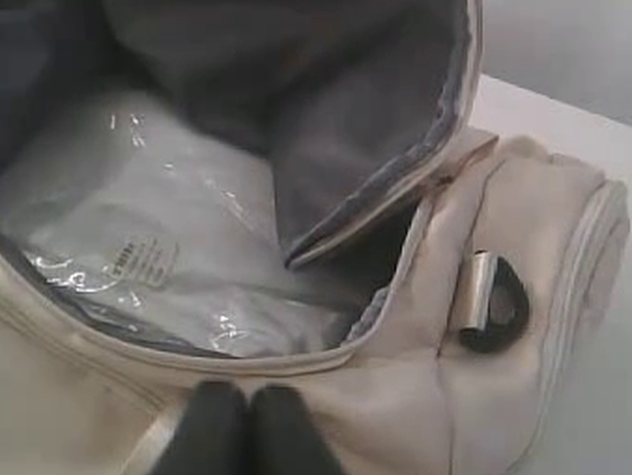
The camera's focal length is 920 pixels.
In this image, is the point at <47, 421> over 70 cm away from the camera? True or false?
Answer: false
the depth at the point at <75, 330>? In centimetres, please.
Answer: 37 cm from the camera.
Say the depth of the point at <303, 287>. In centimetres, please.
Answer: About 50 cm from the camera.
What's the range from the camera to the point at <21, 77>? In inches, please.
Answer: It's 20 in away.
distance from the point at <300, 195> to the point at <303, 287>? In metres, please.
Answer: Roughly 0.05 m.
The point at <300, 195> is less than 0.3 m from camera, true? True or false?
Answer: false
